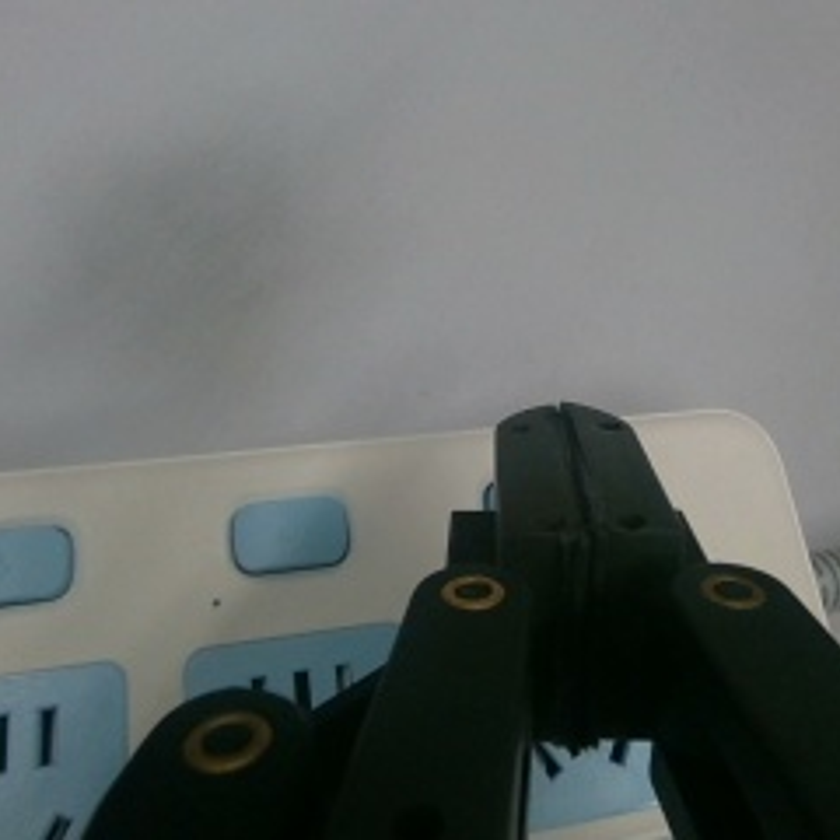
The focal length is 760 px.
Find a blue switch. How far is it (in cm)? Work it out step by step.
Pixel: (292, 533)
Edge pixels: (228, 541), (346, 528)
Size in pixels = √((346 − 228)² + (541 − 528)²) = 119 px
Actual size ≈ 1.9 cm
Distance from the camera = focal length × actual size / size in pixels = 760 × 1.9 / 119 = 12.1 cm
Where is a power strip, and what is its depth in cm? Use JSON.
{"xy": [271, 579], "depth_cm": 12.4}
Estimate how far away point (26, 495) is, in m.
0.122
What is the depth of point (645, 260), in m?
0.193
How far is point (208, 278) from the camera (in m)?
0.171
